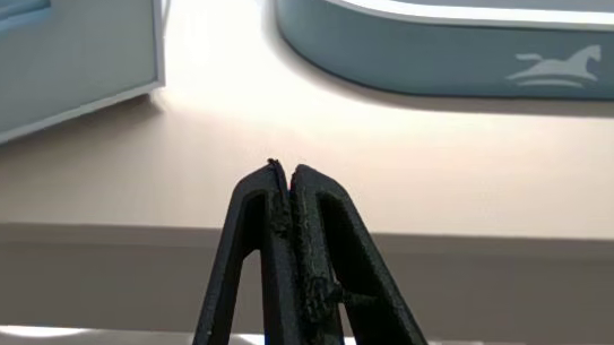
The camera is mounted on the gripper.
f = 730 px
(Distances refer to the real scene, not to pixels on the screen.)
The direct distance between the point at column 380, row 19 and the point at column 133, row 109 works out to 15.9 cm.
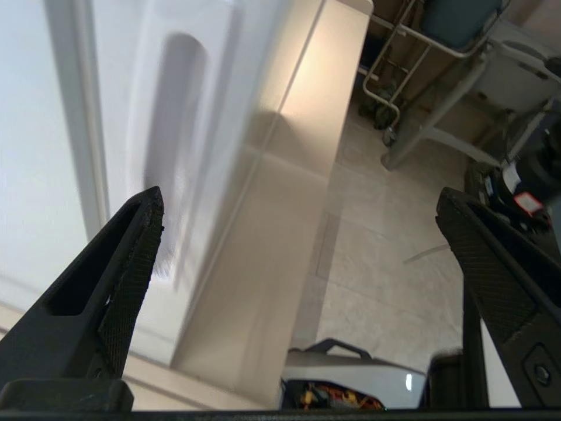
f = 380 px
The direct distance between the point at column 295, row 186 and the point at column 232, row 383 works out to 24.9 cm.
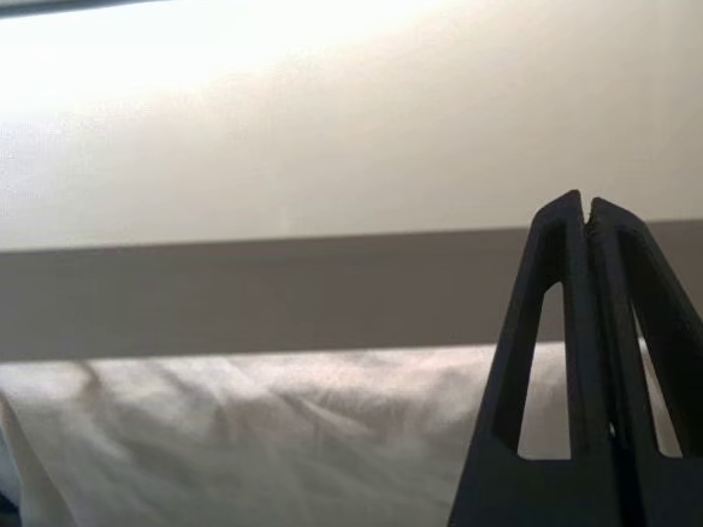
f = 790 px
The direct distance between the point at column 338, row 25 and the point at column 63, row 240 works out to 24.4 cm.
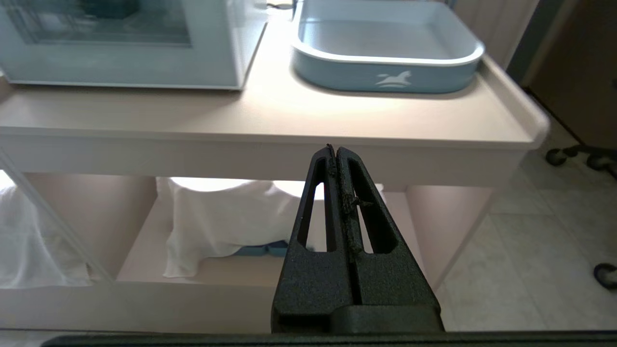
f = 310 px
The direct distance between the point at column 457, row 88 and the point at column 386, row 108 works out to 14.5 cm.
